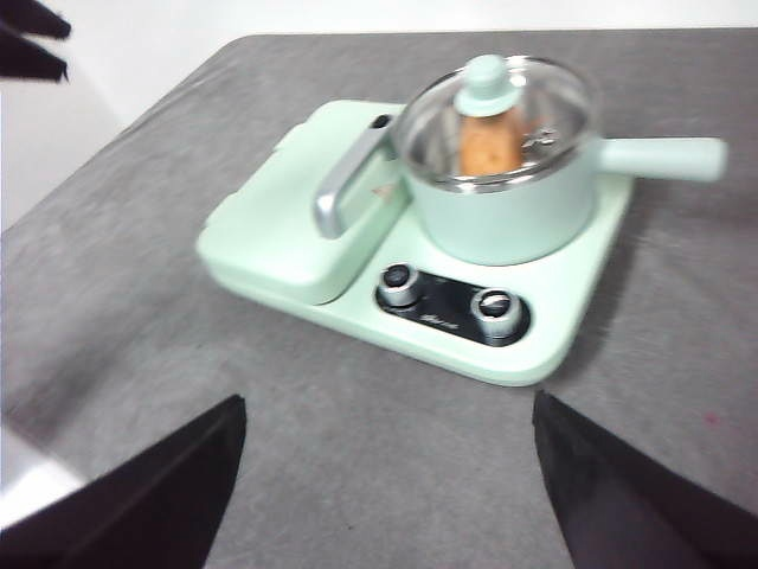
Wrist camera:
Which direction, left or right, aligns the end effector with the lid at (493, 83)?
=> right
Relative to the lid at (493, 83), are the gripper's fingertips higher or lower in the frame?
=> lower
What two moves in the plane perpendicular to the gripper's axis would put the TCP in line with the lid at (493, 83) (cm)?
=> right 7.5 centimeters, then up 6.6 centimeters
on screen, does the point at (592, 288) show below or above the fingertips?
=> above
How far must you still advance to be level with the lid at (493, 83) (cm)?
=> 30.6 centimeters
